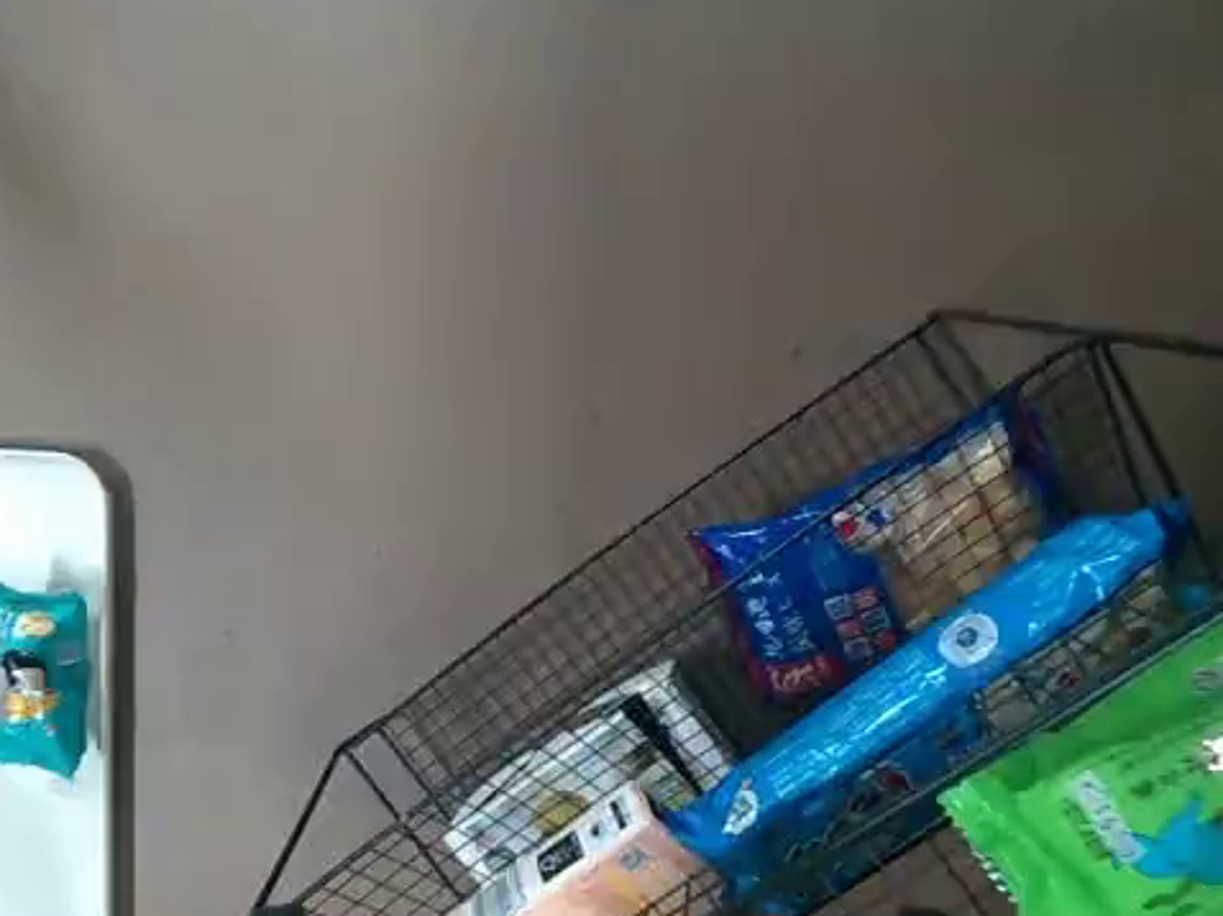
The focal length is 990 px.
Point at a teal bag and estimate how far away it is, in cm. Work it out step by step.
Position in the image: (37, 628)
Endpoints: (35, 595), (41, 767)
Span in the image = sqrt((41 - 35)^2 + (767 - 595)^2) = 172 px
Actual span: about 10.3 cm
Distance = focal length * actual span / span in the image = 990 * 10.3 / 172 = 59.3 cm
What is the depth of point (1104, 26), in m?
0.525
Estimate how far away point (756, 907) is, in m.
0.385
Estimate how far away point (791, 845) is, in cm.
39.1
